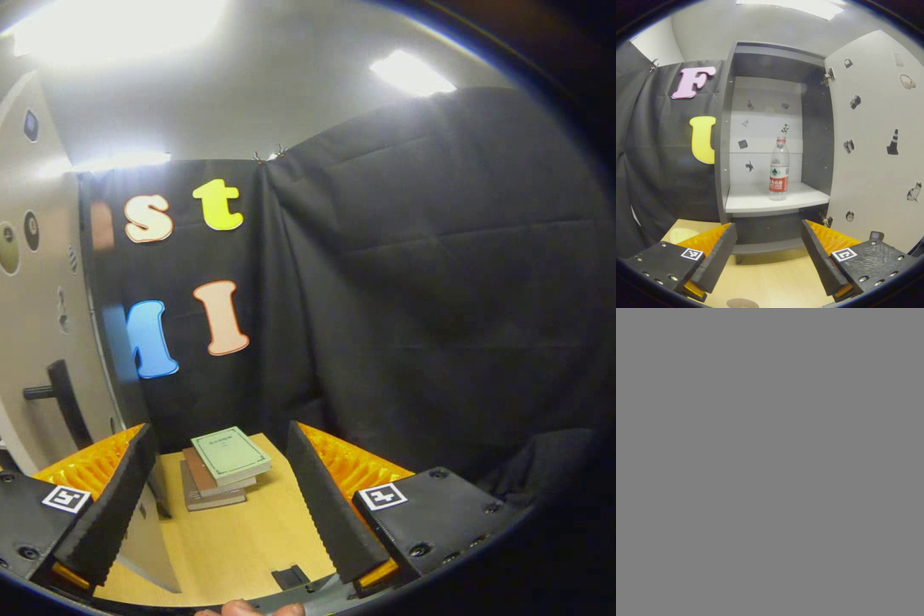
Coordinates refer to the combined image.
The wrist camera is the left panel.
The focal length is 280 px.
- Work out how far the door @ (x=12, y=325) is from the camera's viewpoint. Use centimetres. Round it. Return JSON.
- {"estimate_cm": 10}
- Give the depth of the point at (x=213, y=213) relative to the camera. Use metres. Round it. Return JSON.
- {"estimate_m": 1.05}
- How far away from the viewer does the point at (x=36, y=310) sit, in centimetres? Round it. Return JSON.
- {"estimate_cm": 14}
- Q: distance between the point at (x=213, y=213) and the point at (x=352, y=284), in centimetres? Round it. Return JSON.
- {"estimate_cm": 66}
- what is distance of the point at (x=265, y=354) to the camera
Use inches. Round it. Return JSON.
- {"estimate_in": 43}
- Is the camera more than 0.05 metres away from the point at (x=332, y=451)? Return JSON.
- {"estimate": true}
